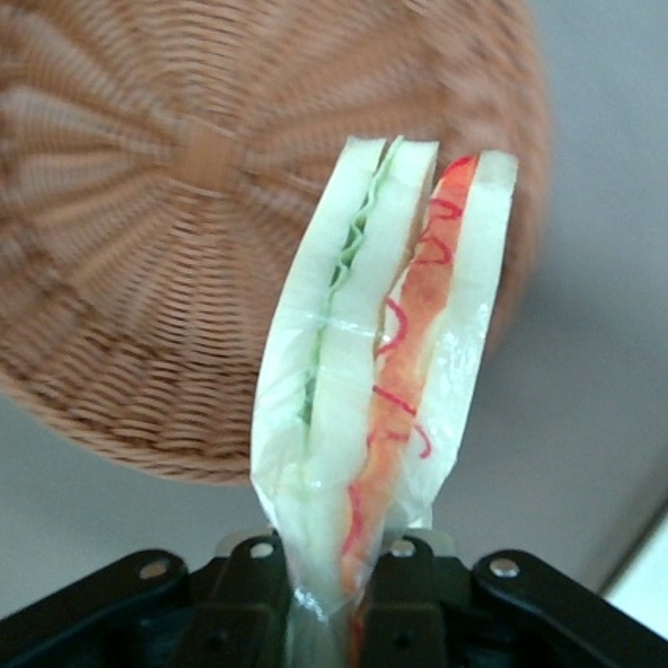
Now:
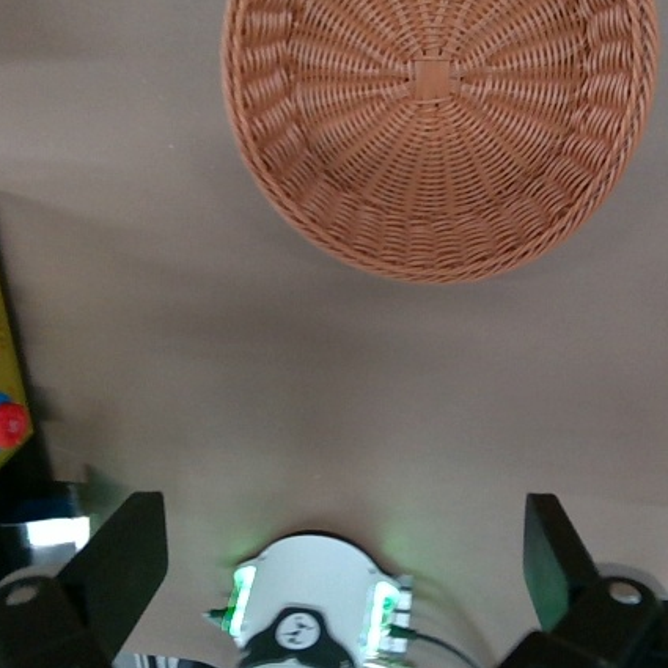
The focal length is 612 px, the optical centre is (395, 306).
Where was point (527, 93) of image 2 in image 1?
hidden
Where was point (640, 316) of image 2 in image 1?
hidden
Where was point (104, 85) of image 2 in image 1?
out of view
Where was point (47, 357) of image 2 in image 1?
out of view
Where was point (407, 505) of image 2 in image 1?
out of view
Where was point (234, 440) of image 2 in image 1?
out of view
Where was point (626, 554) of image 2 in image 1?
out of view
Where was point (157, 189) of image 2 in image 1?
out of view
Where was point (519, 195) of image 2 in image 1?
hidden
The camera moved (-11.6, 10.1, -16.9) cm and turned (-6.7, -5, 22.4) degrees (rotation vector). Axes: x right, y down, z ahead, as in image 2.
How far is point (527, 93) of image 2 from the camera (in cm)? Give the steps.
In image 1: hidden, so can't triangulate
Depth by eye ≈ 44.9 cm
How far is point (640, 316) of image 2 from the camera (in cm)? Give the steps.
In image 1: hidden, so can't triangulate
Depth by eye ≈ 53.4 cm
